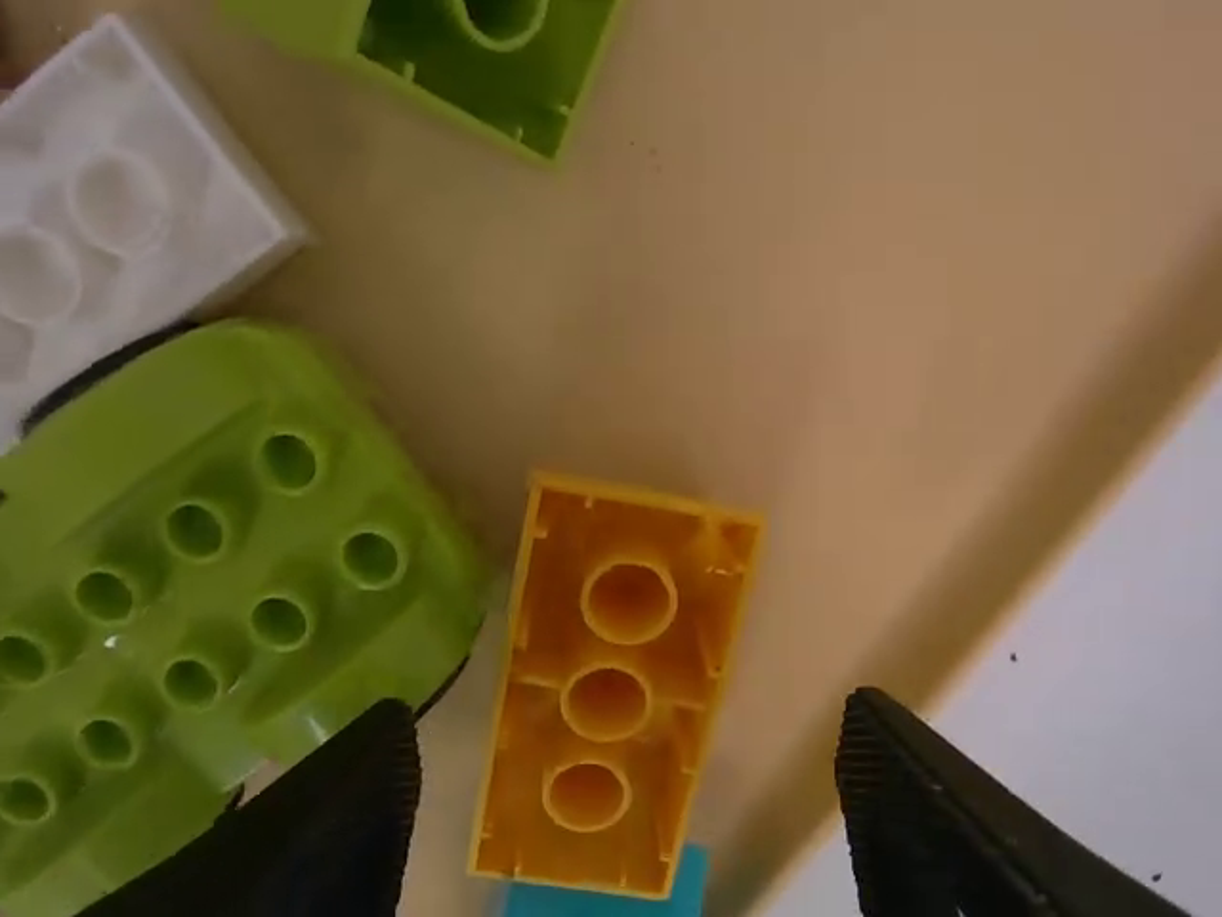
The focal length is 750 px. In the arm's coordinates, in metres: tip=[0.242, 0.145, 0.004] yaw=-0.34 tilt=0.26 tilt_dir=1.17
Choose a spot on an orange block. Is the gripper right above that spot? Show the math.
Orange block: at (606, 698)
Spot straight below the gripper: (629, 688)
Offset right in the picture ≈ -0.003 m
Offset up in the picture ≈ -0.003 m
Picture right, in the arm's axes = (cos(yaw), sin(yaw)) = (cos(-0.34), sin(-0.34)) = (0.943, -0.333)
Picture up, in the arm's axes = (-sin(yaw), cos(yaw)) = (0.333, 0.943)
Move = offset right × picture right + offset up × picture up = -0.003 × (0.943, -0.333) + (-0.003) × (0.333, 0.943) = (-0.004, -0.002) m
Goal = tip + move = (0.242, 0.145) + (-0.004, -0.002) = (0.238, 0.143) m
Length of the move = √((-0.004)² + (-0.002)²) = 0.004 m
Lined up (within 0.02 m)? 0.004 < 0.02, so yes
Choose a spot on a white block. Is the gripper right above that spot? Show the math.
White block: at (125, 211)
Spot straight below the gripper: (629, 688)
Offset right in the picture ≈ -0.064 m
Offset up in the picture ≈ 0.067 m
Picture right, in the arm's axes = (cos(yaw), sin(yaw)) = (cos(-0.34), sin(-0.34)) = (0.943, -0.333)
Picture up, in the arm's axes = (-sin(yaw), cos(yaw)) = (0.333, 0.943)
Move = offset right × picture right + offset up × picture up = -0.064 × (0.943, -0.333) + 0.067 × (0.333, 0.943) = (-0.038, 0.084) m
Goal = tip + move = (0.242, 0.145) + (-0.038, 0.084) = (0.204, 0.229) m
Length of the move = √((-0.038)² + 0.084²) = 0.092 m
Lined up (within 0.02 m)? 0.092 ≥ 0.02, so no
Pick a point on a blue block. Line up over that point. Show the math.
Blue block: at (690, 887)
Spot straight below the gripper: (629, 688)
Offset right in the picture ≈ 0.010 m
Offset up in the picture ≈ -0.042 m
Picture right, in the arm's axes = (cos(yaw), sin(yaw)) = (cos(-0.34), sin(-0.34)) = (0.943, -0.333)
Picture up, in the arm's axes = (-sin(yaw), cos(yaw)) = (0.333, 0.943)
Move = offset right × picture right + offset up × picture up = 0.010 × (0.943, -0.333) + (-0.042) × (0.333, 0.943) = (-0.005, -0.043) m
Goal = tip + move = (0.242, 0.145) + (-0.005, -0.043) = (0.237, 0.102) m
Length of the move = √((-0.005)² + (-0.043)²) = 0.043 m
Lined up before moving (within 0.02 m)? 0.043 ≥ 0.02, so no
